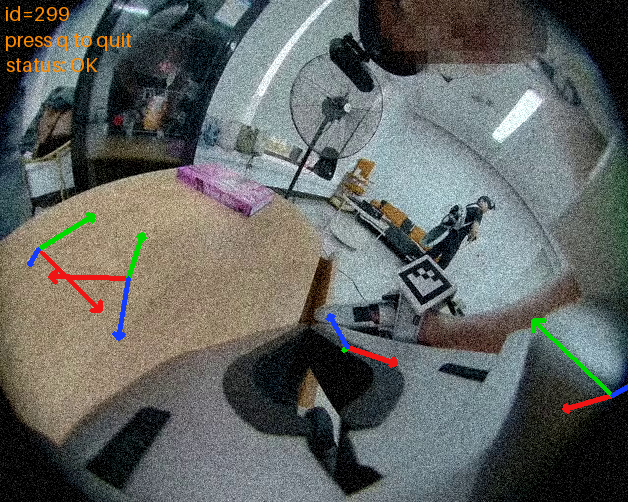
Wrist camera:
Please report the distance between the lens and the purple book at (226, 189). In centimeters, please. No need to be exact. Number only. 31
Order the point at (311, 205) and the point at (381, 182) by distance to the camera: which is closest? point at (311, 205)
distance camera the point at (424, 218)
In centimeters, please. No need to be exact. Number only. 248
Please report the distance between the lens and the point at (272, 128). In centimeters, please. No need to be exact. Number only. 124
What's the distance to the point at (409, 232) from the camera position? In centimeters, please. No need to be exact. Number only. 263
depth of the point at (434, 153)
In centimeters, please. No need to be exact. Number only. 208
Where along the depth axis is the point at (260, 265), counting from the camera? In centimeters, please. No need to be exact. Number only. 24
